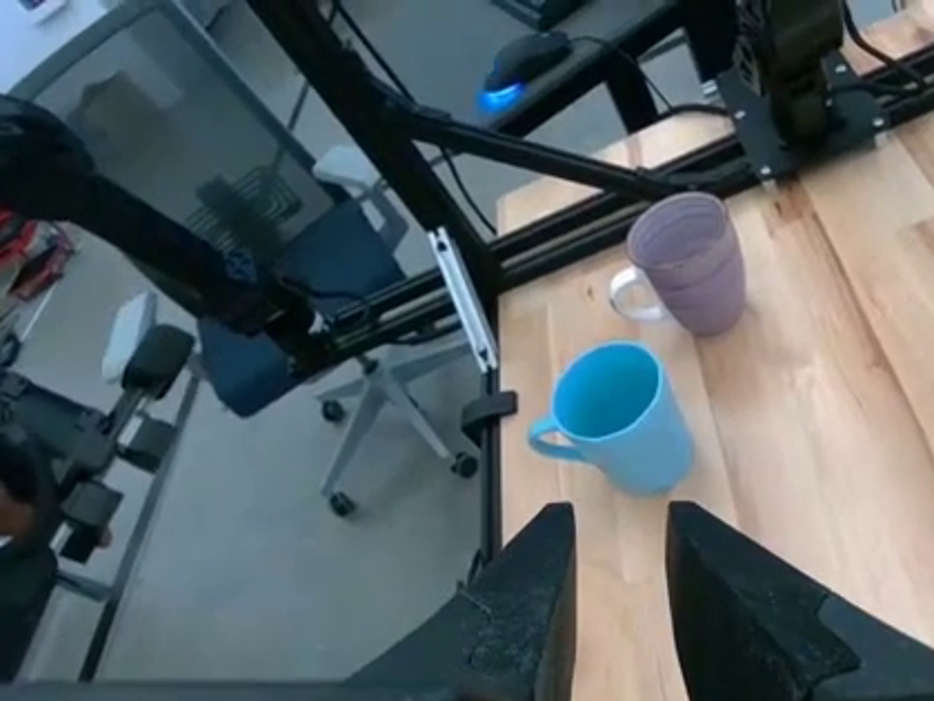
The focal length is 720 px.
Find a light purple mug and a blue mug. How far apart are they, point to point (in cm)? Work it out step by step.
Light purple mug: at (686, 254), depth ~ 60.2 cm
Blue mug: at (641, 441), depth ~ 51.1 cm
Gap across the image ~ 15.9 cm
Depth gap = 60.2 - 51.1 = 9.1 cm
Total distance = sqrt(gap across the image**2 + depth gap**2) = sqrt(15.9**2 + 9.1**2) = 18.3 cm
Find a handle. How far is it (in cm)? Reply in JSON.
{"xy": [632, 277], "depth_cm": 59.0}
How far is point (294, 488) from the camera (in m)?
2.119
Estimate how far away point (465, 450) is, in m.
1.895
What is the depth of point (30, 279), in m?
4.109
